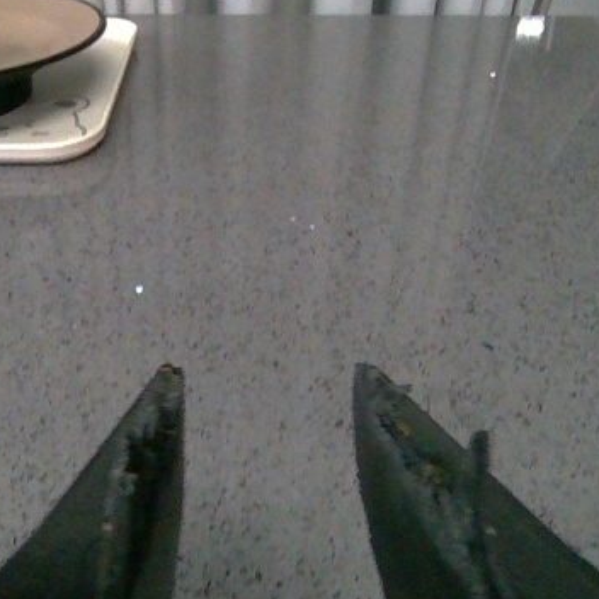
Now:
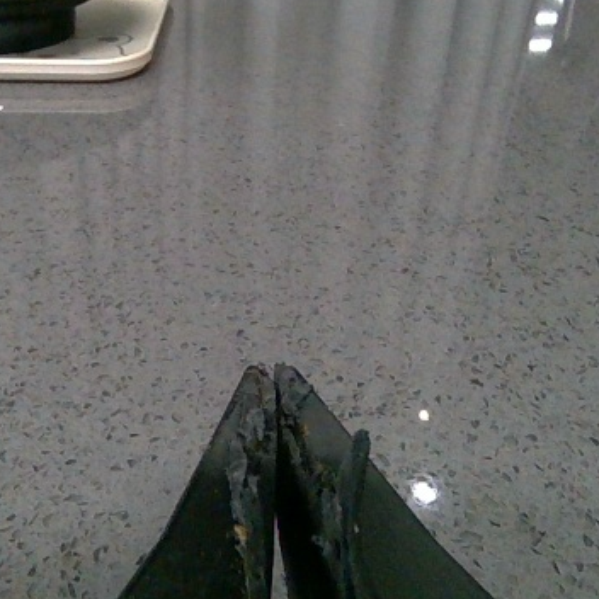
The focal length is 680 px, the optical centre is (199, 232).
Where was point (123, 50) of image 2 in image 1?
[78, 119]
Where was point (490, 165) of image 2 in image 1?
[450, 267]
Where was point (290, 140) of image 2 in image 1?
[245, 237]
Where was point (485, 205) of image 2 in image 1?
[441, 323]
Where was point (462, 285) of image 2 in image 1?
hidden
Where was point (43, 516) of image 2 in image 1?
out of view
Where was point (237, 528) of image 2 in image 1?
on the gripper
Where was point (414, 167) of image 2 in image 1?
[371, 272]
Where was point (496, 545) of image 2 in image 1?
out of view
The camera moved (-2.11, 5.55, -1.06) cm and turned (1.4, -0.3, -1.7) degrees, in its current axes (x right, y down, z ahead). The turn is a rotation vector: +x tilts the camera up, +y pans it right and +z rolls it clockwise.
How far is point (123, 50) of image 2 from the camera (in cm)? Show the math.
Same point in image 1: (78, 119)
Lens distortion: small
With the camera's turn undone = (78, 119) rotated by (-1.4, 0.3, 1.7) degrees = (85, 133)
Disparity in y = 133 - 50 = 83 px
Pixels from centre = 133 - 232 = -99 px
Depth = (focal length * move down - pixels from centre * move ahead) / disparity = (680 * 5.55 - (-99) * (-1.06)) / 83 = (3774 - 104.94) / 83 = 3669.06 / 83 = 44.2 cm
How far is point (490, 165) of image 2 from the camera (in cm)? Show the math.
Same point in image 1: (450, 267)
Lens distortion: small
With the camera's turn undone = (450, 267) rotated by (-1.4, 0.3, 1.7) degrees = (453, 291)
Disparity in y = 291 - 165 = 126 px
Pixels from centre = 291 - 232 = 59 px
Depth = (focal length * move down - pixels from centre * move ahead) / disparity = (680 * 5.55 - 59 * (-1.06)) / 126 = (3774 - (-62.54)) / 126 = 3836.54 / 126 = 30.4 cm
